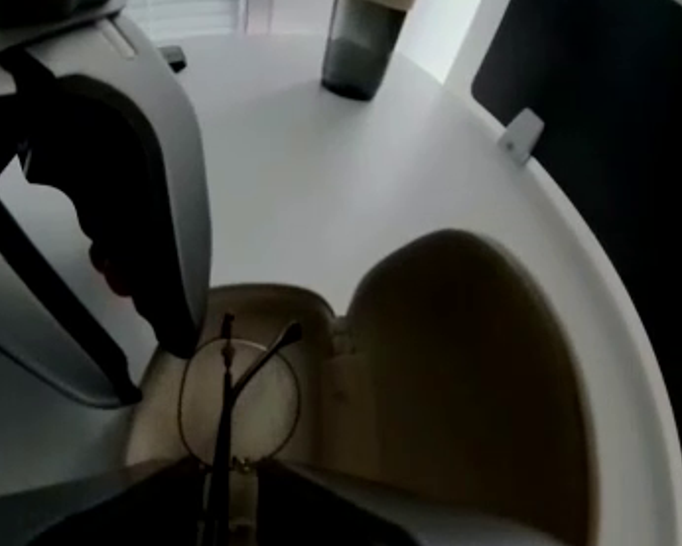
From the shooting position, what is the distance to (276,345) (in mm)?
123

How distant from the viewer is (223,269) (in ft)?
0.524

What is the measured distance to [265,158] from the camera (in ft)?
0.741

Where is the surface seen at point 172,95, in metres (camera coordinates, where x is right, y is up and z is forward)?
(-0.056, 0.068, 0.091)

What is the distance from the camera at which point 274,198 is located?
204 millimetres

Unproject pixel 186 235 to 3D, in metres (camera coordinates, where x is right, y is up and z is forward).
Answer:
(-0.053, 0.014, 0.094)

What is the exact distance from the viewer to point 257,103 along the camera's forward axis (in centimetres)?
27.6

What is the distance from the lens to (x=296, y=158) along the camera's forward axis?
237 mm

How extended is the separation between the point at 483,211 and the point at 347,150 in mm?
133

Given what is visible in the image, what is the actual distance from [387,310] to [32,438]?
17.0cm

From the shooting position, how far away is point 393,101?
36.1 centimetres

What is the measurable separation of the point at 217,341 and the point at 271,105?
257 mm

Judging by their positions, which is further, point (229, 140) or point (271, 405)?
point (229, 140)

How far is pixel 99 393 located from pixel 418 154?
1.039 ft

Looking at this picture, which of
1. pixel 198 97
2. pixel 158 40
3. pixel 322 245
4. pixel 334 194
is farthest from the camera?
pixel 158 40

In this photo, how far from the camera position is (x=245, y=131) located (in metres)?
0.242

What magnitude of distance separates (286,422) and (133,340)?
0.088 metres

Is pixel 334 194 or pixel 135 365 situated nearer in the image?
pixel 135 365

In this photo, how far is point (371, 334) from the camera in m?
0.118

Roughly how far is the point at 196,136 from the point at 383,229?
0.483 ft

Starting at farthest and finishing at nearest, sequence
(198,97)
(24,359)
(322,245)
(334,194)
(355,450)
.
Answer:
(198,97) → (334,194) → (322,245) → (355,450) → (24,359)

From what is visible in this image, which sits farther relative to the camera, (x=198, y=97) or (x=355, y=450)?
(x=198, y=97)

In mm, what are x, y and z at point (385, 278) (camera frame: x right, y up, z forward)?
(16, -2, 115)
